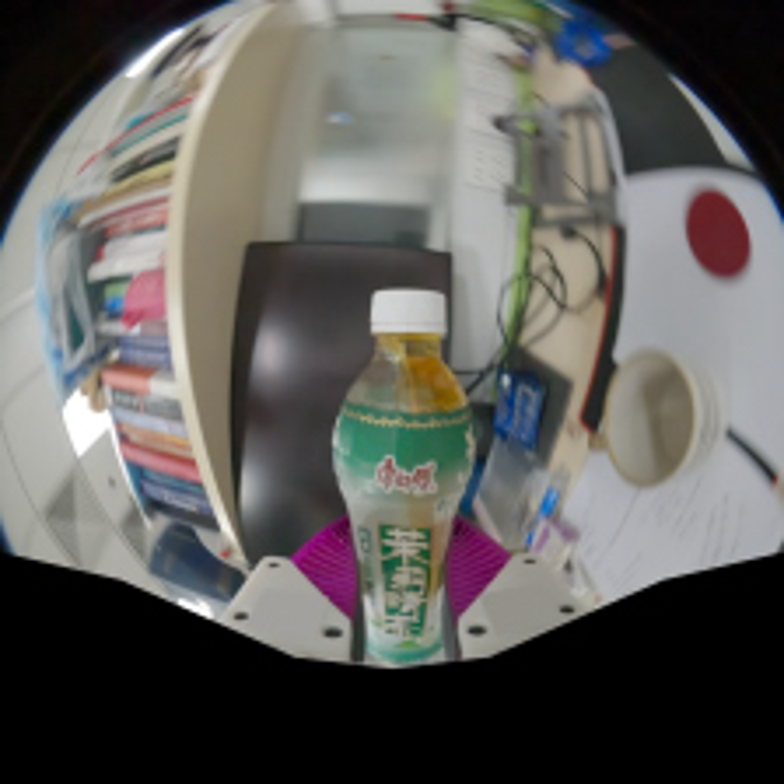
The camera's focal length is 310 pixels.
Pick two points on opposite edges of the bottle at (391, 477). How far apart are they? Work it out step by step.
True span ≈ 4.6 cm
Edges: (337, 477), (467, 477)
Span in pixels = 467 - 337 = 130 px
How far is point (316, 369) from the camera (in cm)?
42.2
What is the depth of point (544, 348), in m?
0.431
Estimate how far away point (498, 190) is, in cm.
41.3
